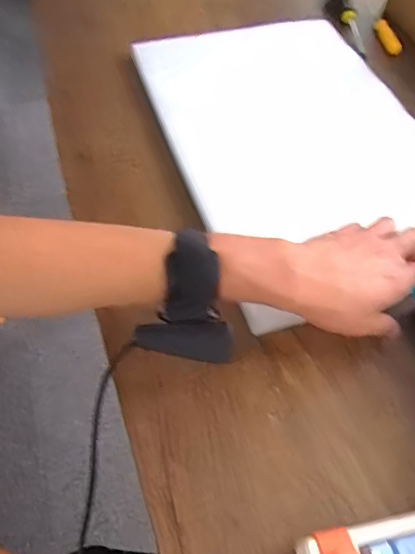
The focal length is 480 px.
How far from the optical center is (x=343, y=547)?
291 mm

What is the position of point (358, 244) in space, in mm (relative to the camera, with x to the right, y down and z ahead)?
(115, -25, 370)

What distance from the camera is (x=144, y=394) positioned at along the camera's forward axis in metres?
0.38

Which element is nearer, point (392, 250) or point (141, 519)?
point (392, 250)

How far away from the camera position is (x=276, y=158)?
25.12 inches

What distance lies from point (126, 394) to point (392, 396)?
21.5cm

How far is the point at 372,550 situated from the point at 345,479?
59 millimetres

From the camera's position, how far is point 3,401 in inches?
43.72

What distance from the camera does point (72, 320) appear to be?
1.20 metres

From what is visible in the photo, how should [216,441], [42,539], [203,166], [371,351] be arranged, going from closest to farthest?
[216,441] → [371,351] → [203,166] → [42,539]

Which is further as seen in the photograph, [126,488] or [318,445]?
[126,488]

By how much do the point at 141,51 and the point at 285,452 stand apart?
0.53m

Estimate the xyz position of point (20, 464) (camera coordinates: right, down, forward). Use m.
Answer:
(-0.413, 0.414, 1.034)

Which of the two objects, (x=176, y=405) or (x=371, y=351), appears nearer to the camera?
(x=176, y=405)

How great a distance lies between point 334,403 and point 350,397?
1.5 cm

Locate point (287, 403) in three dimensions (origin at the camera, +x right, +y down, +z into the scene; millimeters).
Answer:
(64, 101, 383)

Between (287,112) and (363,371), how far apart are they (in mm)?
382

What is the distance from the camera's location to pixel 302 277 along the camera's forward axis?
33.1 centimetres

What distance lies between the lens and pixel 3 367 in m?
1.16

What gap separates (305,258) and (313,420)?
0.13m

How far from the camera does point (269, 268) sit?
0.33m

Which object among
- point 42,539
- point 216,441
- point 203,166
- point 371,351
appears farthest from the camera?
point 42,539

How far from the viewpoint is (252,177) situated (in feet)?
2.10
